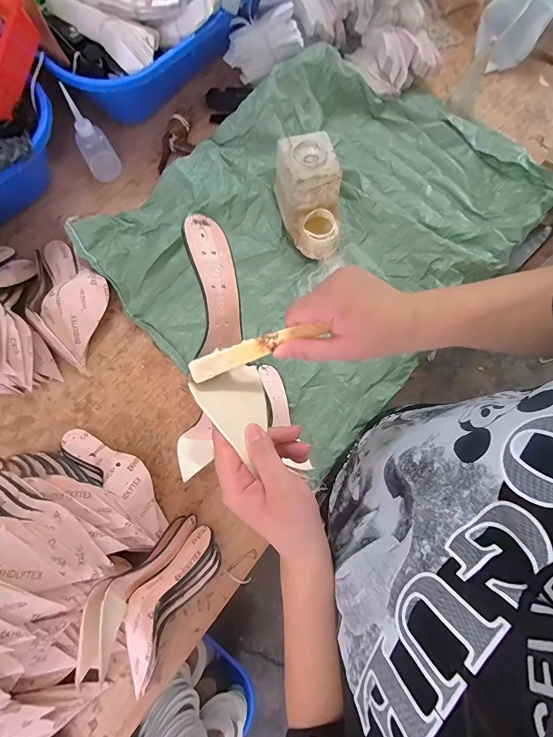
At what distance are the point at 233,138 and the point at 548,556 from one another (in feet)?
2.831

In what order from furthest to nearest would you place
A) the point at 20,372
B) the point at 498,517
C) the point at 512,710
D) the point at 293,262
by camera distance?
the point at 293,262
the point at 20,372
the point at 498,517
the point at 512,710

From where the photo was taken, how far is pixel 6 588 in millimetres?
407

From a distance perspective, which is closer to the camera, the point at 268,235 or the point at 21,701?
the point at 21,701

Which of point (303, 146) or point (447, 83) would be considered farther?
point (447, 83)

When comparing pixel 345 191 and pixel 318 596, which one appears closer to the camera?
pixel 318 596

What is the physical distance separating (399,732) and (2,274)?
2.682ft

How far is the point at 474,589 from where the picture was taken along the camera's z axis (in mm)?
204

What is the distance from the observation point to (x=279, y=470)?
294 millimetres

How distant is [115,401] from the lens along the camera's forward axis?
0.669 m

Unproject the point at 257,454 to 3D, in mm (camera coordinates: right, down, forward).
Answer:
(-16, 71, 294)

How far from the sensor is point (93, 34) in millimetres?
620

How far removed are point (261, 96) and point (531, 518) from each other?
85.3 cm

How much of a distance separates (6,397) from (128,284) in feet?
0.996

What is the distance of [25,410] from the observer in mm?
656

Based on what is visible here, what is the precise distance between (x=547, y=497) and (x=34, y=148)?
0.824 metres

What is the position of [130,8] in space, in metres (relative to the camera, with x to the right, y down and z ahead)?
(-0.249, -0.615, 0.606)

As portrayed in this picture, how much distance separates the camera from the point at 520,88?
2.798 feet

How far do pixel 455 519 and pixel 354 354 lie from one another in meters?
0.146

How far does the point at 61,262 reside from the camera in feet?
2.280

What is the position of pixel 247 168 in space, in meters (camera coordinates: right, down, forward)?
(-0.061, -0.424, 0.754)

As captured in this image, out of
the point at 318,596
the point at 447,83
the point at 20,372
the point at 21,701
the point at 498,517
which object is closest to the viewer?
the point at 498,517

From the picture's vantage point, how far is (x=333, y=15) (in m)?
0.768
